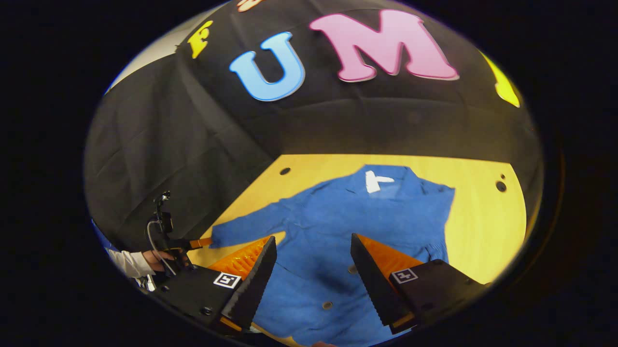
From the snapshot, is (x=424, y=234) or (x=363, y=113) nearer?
(x=424, y=234)

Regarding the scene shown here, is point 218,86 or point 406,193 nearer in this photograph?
point 406,193

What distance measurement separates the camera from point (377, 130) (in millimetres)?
488

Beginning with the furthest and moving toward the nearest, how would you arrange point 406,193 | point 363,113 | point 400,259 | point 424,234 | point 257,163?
point 257,163 → point 363,113 → point 406,193 → point 424,234 → point 400,259

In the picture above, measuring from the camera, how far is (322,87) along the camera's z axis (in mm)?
441

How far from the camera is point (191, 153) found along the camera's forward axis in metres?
0.707

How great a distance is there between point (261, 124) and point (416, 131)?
664 mm

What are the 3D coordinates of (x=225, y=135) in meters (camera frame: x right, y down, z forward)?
(-0.450, -0.252, 0.714)

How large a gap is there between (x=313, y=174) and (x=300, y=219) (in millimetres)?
243

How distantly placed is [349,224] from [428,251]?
0.686ft

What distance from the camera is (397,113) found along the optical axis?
0.395 m

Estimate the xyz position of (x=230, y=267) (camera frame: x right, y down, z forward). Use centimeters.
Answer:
(-5.6, 7.1, 8.0)

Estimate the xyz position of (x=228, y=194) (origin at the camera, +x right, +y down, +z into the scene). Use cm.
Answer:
(-55.6, 13.6, 94.4)

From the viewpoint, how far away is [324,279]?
25.5 cm

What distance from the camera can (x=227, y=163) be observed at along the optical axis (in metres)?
0.802

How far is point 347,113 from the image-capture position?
489 mm

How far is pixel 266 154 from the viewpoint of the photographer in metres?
0.871

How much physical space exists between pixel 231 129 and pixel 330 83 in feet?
1.860

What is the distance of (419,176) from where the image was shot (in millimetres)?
401

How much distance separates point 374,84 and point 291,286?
63.7 cm

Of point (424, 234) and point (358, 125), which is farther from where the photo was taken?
point (358, 125)

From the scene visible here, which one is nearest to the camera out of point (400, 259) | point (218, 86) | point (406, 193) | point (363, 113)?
point (400, 259)

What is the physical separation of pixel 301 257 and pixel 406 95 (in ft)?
1.889
